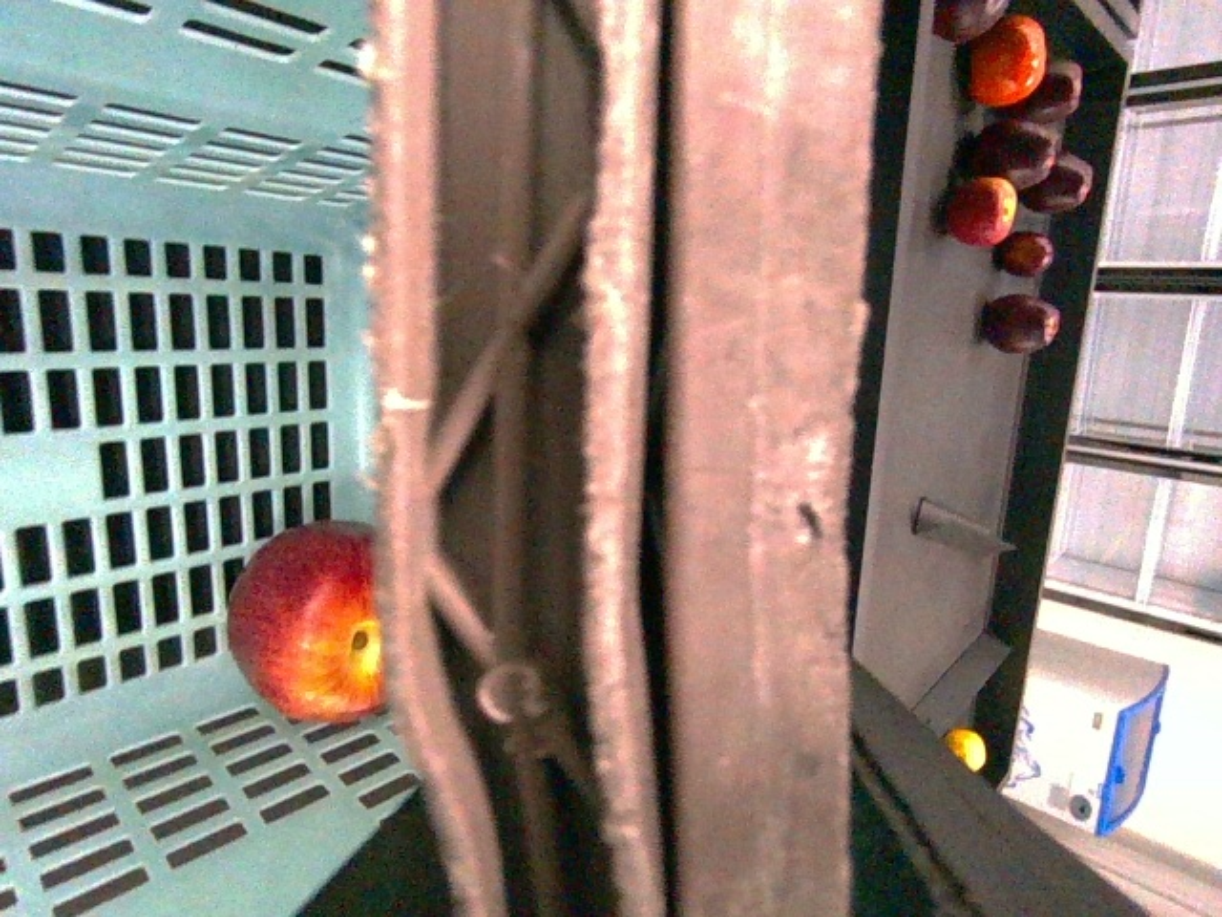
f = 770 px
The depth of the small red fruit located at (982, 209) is 82.7 cm.
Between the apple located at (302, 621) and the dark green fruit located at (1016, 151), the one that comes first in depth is the apple.
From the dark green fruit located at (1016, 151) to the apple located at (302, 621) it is 89.7 cm.
